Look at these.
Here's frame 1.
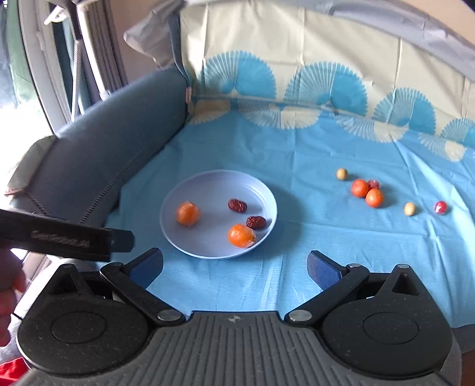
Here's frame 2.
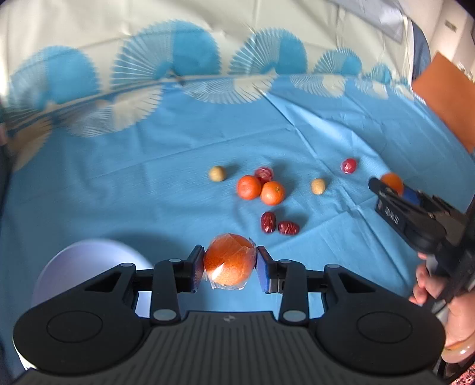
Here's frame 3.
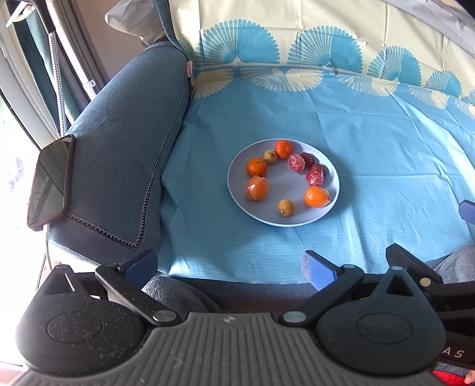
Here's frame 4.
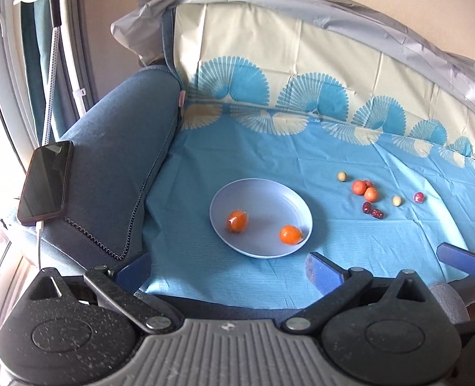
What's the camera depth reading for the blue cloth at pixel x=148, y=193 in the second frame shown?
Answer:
32.6 centimeters
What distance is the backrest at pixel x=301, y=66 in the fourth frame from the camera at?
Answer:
68.0 centimeters
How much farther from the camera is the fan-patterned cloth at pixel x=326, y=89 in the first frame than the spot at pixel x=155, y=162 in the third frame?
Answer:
18.6 centimeters
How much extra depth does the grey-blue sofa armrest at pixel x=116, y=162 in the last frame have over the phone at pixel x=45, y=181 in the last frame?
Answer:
11.0 centimeters
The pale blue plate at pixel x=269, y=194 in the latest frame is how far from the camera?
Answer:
50.3 centimeters
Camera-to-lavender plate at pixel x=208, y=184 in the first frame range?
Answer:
42.9 centimeters
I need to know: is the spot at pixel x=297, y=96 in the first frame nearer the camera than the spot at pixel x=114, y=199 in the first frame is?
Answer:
no
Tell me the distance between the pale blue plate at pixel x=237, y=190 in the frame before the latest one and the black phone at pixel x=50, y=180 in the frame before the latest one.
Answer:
29.6 centimeters
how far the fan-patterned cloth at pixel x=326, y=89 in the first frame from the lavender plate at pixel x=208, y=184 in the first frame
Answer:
47.7 centimeters
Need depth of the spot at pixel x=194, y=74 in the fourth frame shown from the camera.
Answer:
68.8 centimeters
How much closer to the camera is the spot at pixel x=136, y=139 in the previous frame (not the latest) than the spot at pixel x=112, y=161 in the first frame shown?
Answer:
5.5 centimeters
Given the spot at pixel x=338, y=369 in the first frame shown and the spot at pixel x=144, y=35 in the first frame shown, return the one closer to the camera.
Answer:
the spot at pixel x=338, y=369 in the first frame shown
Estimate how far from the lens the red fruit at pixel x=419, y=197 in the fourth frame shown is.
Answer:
52.6 centimeters
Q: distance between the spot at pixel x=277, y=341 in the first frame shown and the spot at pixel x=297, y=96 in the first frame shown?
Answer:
69.6 centimeters
